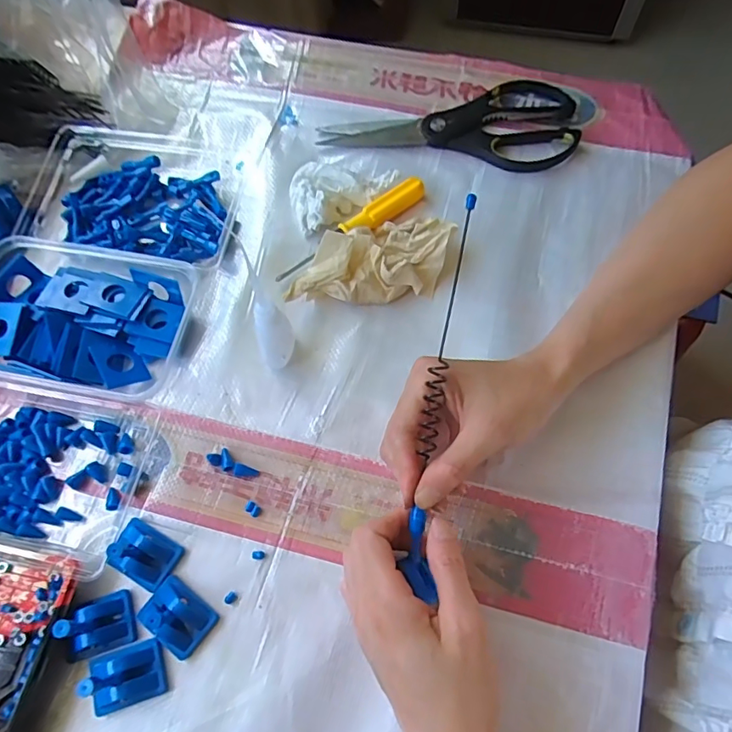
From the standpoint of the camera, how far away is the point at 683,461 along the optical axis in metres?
0.37

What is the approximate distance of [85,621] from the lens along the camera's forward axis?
30.7 cm

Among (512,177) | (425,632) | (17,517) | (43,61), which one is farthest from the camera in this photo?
(43,61)

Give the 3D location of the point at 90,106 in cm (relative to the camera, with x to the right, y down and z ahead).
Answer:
(-24.2, -22.5, 47.6)

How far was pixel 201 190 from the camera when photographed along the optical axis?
46.2cm

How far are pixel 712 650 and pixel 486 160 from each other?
412 mm

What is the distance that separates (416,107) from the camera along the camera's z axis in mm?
501

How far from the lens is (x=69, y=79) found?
506 mm

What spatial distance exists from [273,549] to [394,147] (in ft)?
1.18

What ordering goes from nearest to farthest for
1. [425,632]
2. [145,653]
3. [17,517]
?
[425,632] < [145,653] < [17,517]

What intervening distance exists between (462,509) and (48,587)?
28.4cm

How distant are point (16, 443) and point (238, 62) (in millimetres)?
412

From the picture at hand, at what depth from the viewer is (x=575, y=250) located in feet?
1.40

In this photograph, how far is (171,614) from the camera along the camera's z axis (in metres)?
0.31

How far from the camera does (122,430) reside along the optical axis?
1.236 feet

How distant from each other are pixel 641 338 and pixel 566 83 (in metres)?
0.28

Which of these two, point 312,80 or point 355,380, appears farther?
point 312,80

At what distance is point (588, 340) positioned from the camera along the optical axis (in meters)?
0.34

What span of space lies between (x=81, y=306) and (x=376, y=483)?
0.858ft

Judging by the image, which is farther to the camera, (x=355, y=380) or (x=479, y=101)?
(x=479, y=101)

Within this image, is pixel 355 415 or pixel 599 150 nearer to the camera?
pixel 355 415

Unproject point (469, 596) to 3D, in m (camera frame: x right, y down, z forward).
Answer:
(0.054, 0.121, 0.254)

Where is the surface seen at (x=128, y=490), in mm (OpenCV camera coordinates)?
(-169, 90, 356)
